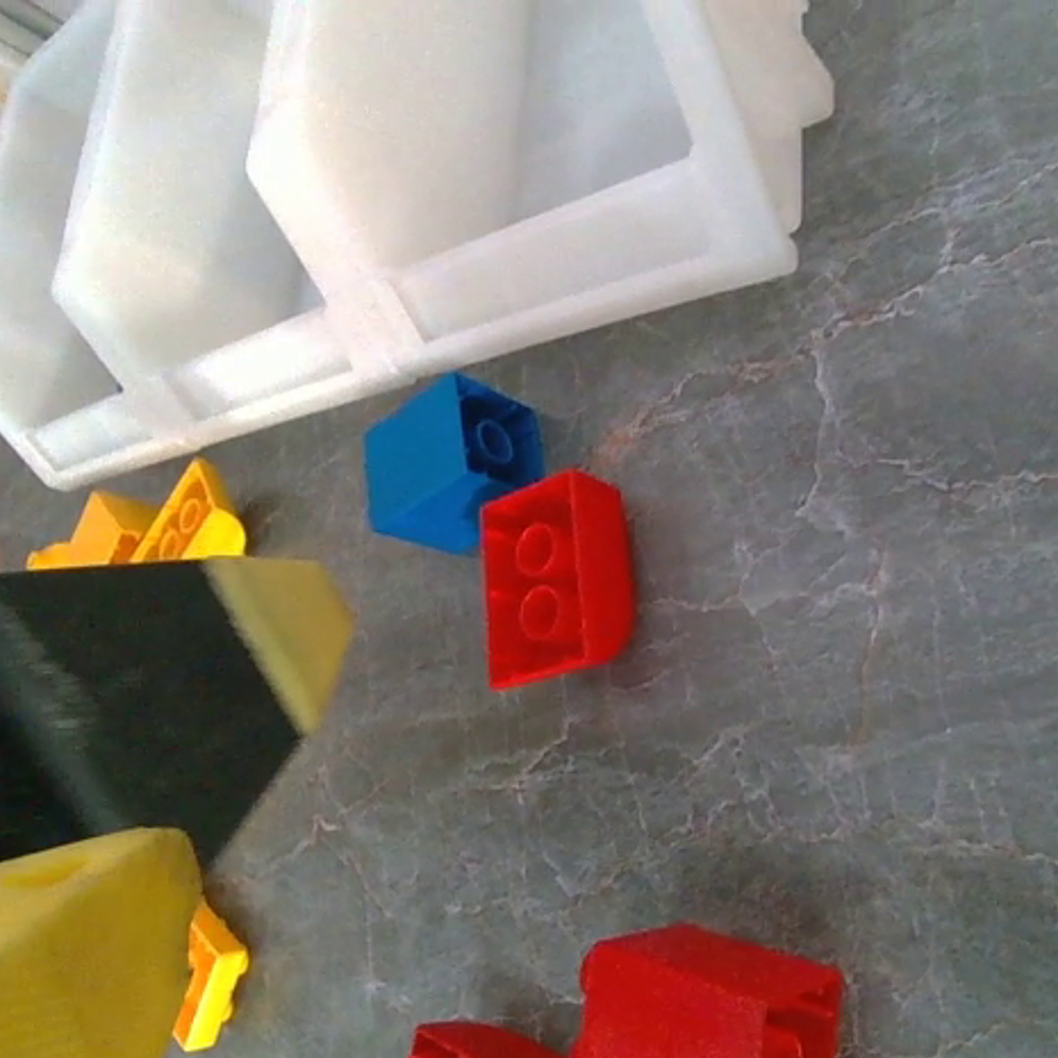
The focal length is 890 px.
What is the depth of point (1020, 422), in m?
0.176
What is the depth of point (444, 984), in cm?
23.2
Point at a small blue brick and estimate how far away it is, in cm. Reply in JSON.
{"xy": [465, 444], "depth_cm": 22.9}
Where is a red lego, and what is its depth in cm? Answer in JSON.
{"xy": [556, 540], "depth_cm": 21.4}
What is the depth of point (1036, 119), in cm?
18.7
